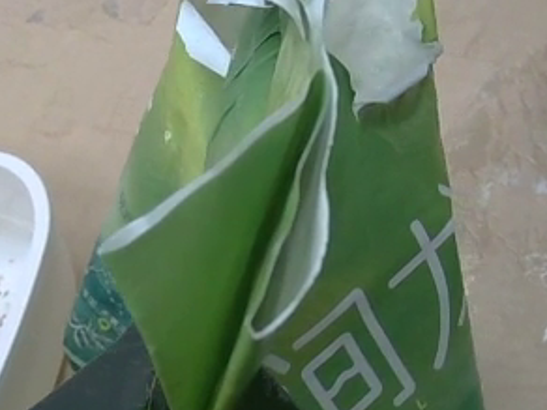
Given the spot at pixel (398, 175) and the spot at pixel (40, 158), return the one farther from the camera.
spot at pixel (40, 158)
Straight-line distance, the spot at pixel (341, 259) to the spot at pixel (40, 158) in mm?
362
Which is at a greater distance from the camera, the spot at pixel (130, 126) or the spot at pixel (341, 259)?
spot at pixel (130, 126)
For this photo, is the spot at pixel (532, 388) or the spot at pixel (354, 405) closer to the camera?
spot at pixel (354, 405)
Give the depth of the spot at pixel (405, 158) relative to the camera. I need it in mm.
185
